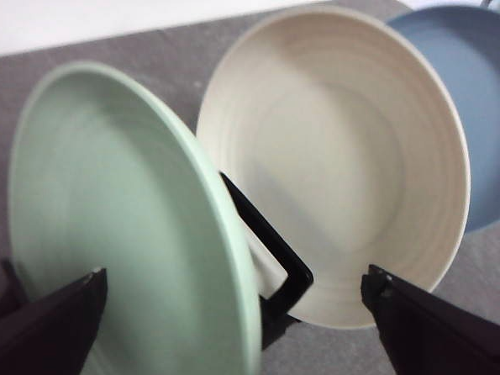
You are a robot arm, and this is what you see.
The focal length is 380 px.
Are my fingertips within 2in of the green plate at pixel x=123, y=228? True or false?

false

